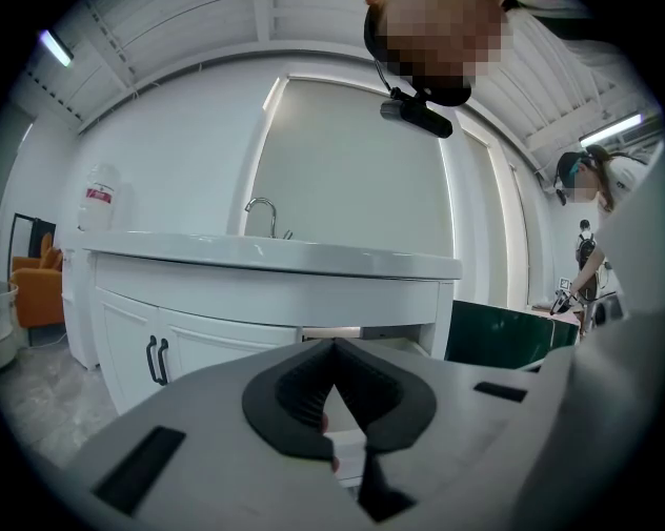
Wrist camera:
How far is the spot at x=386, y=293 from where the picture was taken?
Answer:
Somewhere near 28 cm.
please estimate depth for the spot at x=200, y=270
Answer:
The camera is 23 cm from the spot at x=200, y=270.
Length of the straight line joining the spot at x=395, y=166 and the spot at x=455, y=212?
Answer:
I'd say 62 cm.
